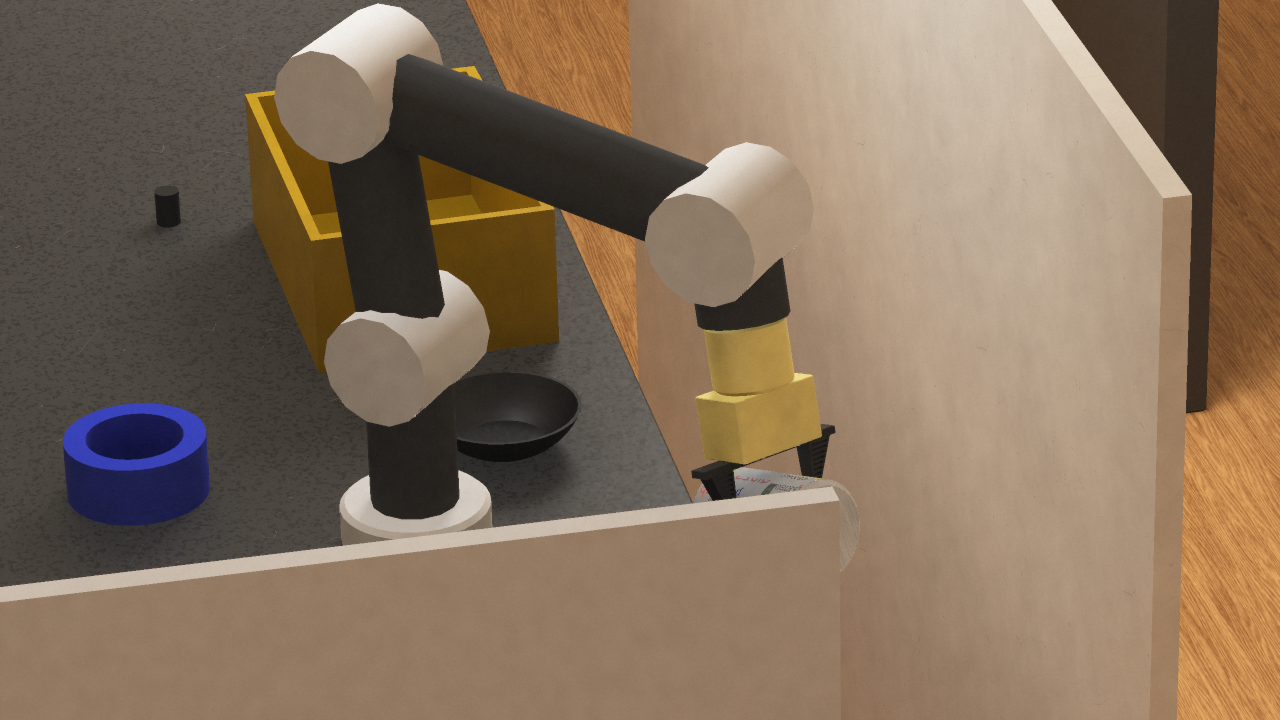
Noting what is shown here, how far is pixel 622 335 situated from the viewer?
5.91m

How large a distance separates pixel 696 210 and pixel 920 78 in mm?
466

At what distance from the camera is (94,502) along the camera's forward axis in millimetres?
3808

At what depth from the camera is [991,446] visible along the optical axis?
150.73 inches

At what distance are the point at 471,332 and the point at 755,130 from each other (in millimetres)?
941

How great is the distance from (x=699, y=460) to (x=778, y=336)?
151.9cm

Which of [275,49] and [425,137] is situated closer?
[425,137]

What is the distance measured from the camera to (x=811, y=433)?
11.789 feet

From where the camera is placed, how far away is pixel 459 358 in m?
3.69

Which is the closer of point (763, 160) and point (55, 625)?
point (55, 625)

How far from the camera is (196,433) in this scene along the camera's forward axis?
12.589 ft

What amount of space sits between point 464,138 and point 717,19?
1170mm

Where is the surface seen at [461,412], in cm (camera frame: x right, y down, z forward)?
(-14.1, 4.2, 393.2)

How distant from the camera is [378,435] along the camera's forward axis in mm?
3712

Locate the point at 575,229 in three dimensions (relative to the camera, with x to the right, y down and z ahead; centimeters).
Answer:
(-8.0, -16.2, 616.9)

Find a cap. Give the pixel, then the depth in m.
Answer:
(167,206), 4.270 m

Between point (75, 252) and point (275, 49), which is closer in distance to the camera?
point (75, 252)

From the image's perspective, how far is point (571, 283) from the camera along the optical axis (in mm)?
4163
